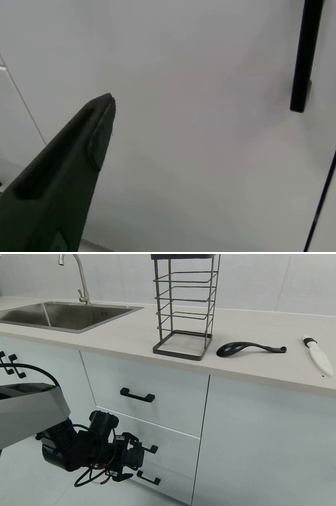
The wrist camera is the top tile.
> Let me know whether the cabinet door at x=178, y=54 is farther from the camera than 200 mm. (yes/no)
yes
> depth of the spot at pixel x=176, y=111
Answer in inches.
~12.7 in
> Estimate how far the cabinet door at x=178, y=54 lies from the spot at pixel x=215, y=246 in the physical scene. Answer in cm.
~31.6 cm
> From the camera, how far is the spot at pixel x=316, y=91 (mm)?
~231 mm
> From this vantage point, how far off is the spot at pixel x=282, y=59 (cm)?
~22.8 cm
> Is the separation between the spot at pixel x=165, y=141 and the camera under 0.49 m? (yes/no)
yes
